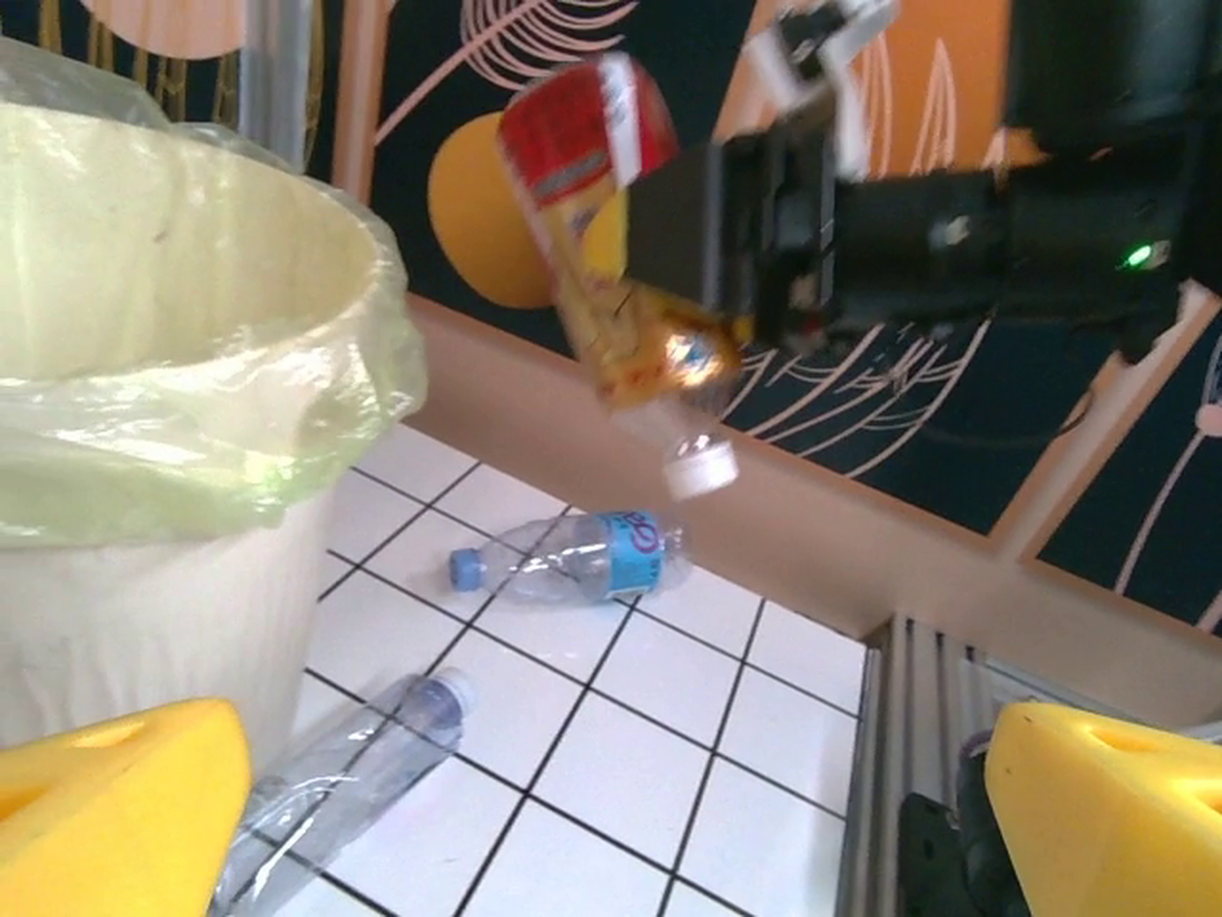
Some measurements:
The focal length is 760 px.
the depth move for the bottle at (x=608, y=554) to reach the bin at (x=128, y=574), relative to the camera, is closer
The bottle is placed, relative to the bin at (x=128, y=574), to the right in this shot.
